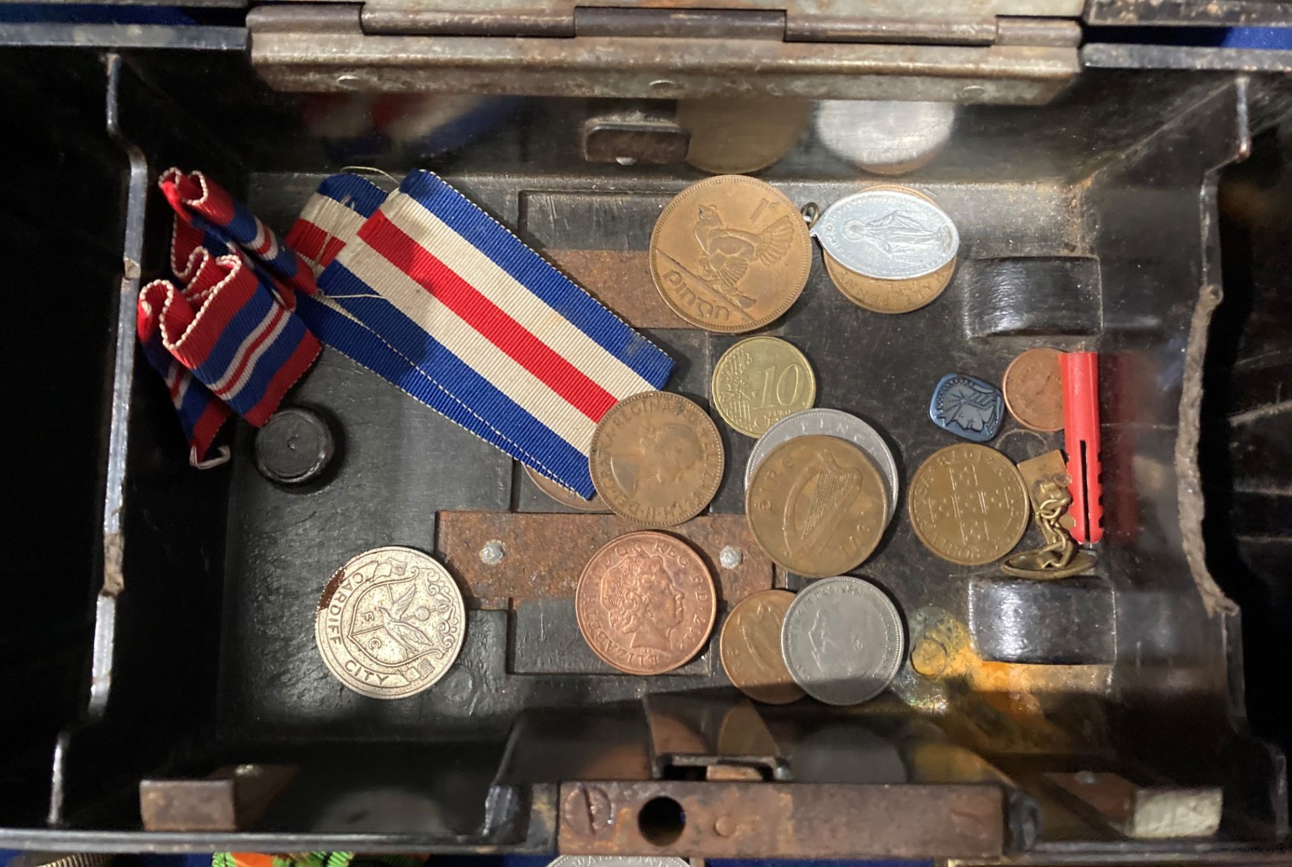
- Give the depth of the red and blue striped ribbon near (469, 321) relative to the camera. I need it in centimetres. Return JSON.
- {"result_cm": 22.2}
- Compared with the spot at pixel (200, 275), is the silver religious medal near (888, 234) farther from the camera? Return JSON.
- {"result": true}
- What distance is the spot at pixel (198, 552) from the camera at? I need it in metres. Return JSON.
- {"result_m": 0.211}
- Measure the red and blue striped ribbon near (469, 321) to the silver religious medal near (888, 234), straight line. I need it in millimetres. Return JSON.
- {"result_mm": 81}
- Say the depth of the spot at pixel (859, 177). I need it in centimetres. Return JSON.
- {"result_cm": 22.7}
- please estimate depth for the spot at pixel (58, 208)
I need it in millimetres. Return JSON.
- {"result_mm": 201}
